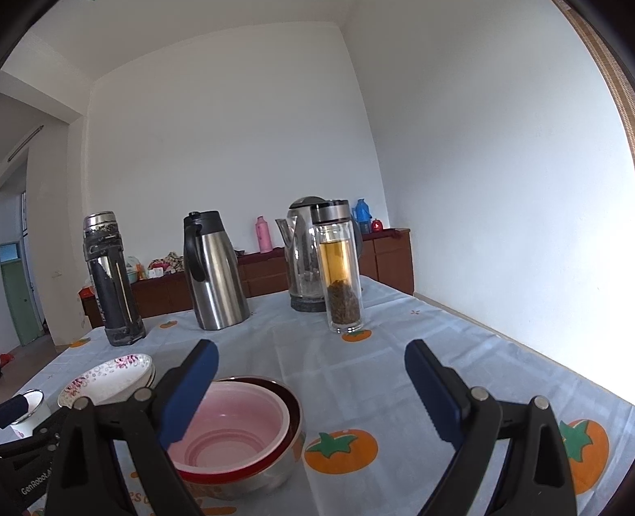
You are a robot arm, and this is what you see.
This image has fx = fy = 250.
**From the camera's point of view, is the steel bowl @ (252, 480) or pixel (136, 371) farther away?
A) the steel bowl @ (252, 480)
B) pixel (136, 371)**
B

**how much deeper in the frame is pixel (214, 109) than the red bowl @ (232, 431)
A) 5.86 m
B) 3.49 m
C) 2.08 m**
C

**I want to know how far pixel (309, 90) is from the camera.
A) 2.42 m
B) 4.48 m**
A

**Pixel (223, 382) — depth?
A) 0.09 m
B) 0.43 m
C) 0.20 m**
C

